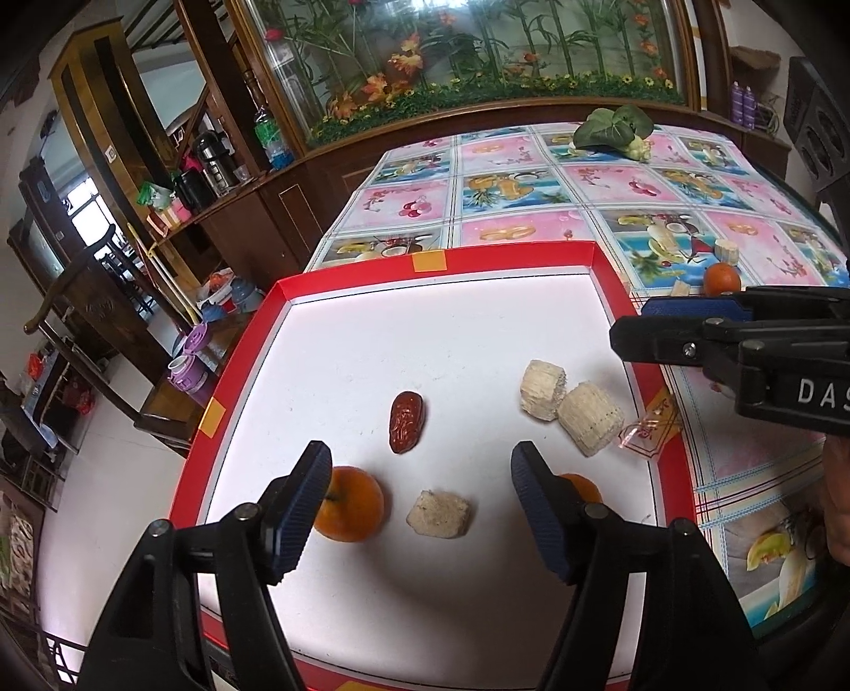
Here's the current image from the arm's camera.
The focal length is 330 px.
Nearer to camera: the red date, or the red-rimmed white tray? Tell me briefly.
The red-rimmed white tray is closest.
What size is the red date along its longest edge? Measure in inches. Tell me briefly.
I'd guess 1.2 inches.
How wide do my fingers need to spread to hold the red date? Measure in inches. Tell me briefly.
It's about 0.7 inches across.
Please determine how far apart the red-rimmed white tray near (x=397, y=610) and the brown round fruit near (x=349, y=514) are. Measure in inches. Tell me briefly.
I'd say 2.0 inches.
